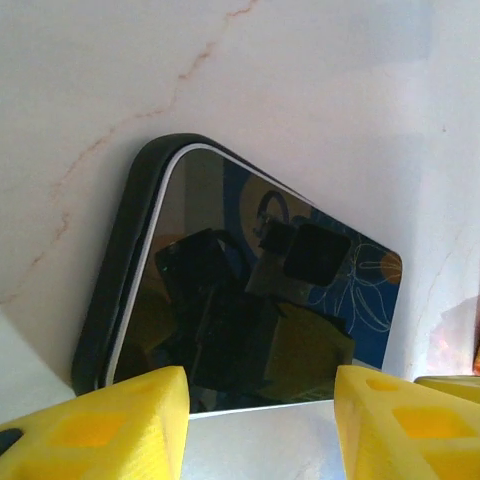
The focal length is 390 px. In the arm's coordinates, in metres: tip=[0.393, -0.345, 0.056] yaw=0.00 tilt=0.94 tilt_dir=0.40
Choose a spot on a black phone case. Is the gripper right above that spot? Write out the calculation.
Black phone case: pixel (112, 290)
Where the gripper would land: (199, 362)
Gap right in the image ≈ -0.022 m
Gap up in the image ≈ 0.024 m
Image right, in the arm's axes = (cos(yaw), sin(yaw)) = (cos(0.00), sin(0.00)) = (1.000, 0.000)
Image up, in the arm's axes = (-sin(yaw), cos(yaw)) = (0.000, 1.000)
Move = gap right · image right + gap up · image up = -0.022 · (1.000, 0.000) + 0.024 · (0.000, 1.000) = (-0.022, 0.024) m
New position = tip + move = (0.393, -0.345) + (-0.022, 0.024) = (0.371, -0.321) m
Length of the move = √((-0.022)² + 0.024²) = 0.033 m
Lined up (within 0.02 m)? 0.033 ≥ 0.02, so no
